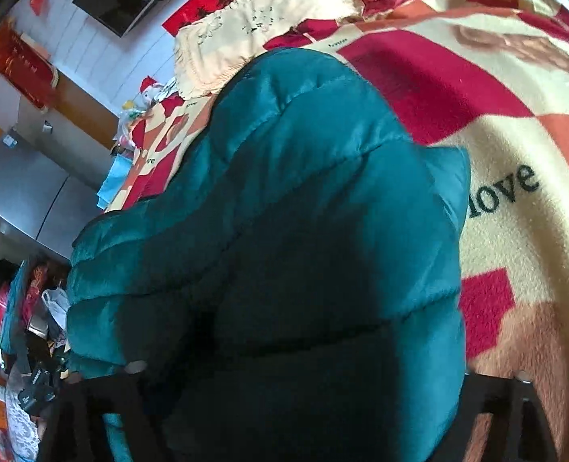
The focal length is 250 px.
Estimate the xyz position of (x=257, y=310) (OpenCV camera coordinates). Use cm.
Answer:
(-0.8, 2.4, 7.3)

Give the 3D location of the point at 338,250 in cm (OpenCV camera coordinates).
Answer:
(1.4, 0.5, 6.5)

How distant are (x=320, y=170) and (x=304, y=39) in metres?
0.701

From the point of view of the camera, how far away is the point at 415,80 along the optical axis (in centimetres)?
17.0

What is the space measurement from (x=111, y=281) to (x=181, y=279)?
2.47 inches

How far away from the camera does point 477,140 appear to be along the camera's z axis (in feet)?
0.374

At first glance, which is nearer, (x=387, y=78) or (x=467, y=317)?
(x=467, y=317)

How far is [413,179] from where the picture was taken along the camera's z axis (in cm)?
6.5

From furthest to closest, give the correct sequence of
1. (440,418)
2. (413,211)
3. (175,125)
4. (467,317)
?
(175,125) > (467,317) > (413,211) > (440,418)

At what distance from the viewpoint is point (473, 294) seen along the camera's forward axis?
3.52 inches

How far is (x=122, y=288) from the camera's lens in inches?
4.63

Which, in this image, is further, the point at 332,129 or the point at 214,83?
the point at 214,83

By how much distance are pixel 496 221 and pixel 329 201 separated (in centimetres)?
10.1

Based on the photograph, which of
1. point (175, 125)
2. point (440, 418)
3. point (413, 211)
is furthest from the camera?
point (175, 125)

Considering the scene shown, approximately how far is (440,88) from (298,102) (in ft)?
0.503

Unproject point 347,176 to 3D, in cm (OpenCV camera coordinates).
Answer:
(1.9, -1.6, 7.1)

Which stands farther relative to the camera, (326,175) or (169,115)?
(169,115)

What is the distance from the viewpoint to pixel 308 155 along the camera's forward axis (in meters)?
0.079

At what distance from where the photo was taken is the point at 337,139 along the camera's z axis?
0.075 meters

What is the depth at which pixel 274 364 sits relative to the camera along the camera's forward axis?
0.061 metres

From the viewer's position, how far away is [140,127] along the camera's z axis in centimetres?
80.3

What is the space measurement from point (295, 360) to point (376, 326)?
23mm

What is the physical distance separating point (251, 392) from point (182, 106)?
0.885 m
